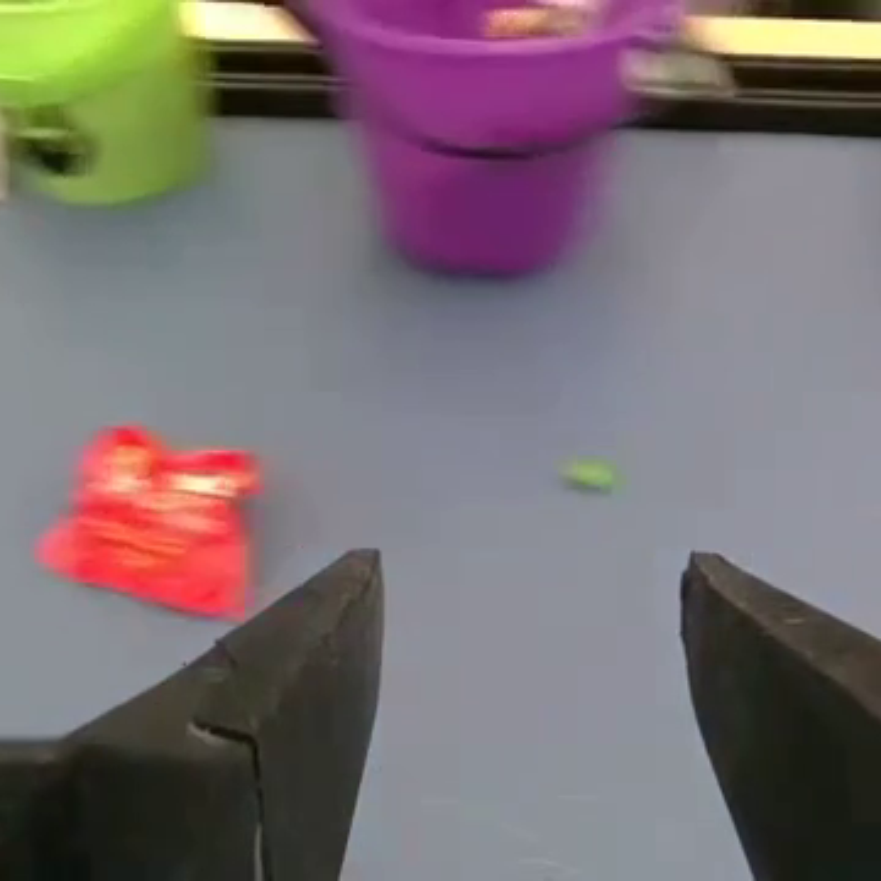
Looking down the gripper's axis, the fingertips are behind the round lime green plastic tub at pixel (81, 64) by 33.2 centimetres.
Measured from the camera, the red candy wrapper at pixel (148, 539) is 29.1 centimetres away.
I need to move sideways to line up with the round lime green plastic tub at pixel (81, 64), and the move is 19.9 centimetres left.
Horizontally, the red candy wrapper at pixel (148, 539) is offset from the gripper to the left.
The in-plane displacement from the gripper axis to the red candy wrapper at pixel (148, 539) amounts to 12.7 centimetres left and 7.9 centimetres down.
